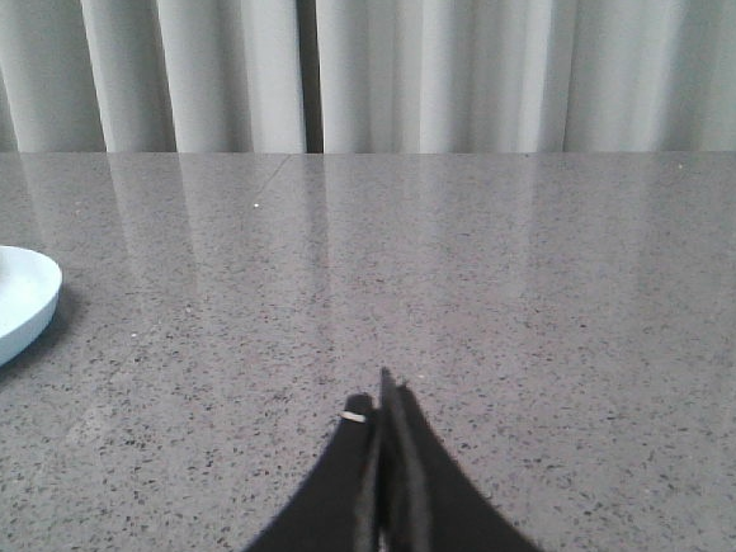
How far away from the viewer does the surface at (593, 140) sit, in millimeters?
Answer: 732 millimeters
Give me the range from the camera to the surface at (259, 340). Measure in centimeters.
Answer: 33.4 centimeters
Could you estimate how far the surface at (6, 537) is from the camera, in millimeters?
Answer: 214 millimeters
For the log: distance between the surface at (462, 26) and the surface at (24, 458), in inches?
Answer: 23.1 inches
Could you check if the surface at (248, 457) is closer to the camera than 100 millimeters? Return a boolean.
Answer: false
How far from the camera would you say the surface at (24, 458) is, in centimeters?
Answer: 25.0 centimeters
